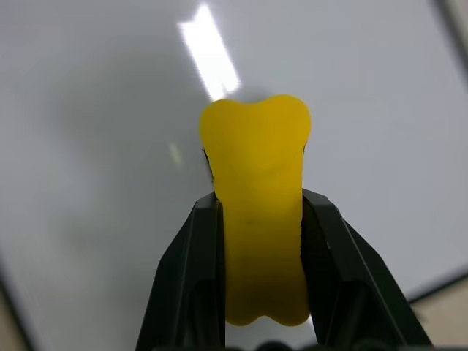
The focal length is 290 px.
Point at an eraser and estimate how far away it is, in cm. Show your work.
Location: (258, 212)
Endpoints: (255, 103), (255, 319)
Apparent span = 319 - 103 = 216 px
True span ≈ 6.4 cm
Depth = focal length × true span / apparent span = 290 × 6.4 / 216 = 8.6 cm
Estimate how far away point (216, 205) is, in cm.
8.1
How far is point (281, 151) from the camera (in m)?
0.08
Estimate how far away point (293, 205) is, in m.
0.08
